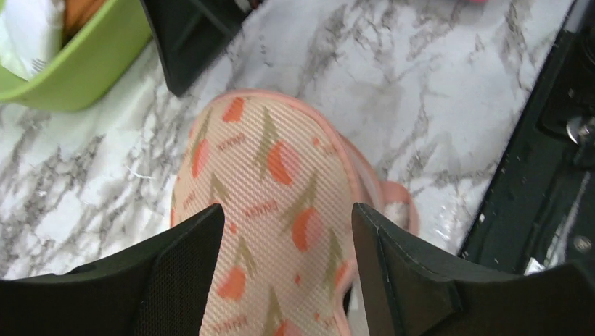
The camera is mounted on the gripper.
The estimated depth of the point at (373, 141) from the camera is 30 cm.
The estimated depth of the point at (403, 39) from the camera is 33 cm.
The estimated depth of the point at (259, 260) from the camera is 22 cm.
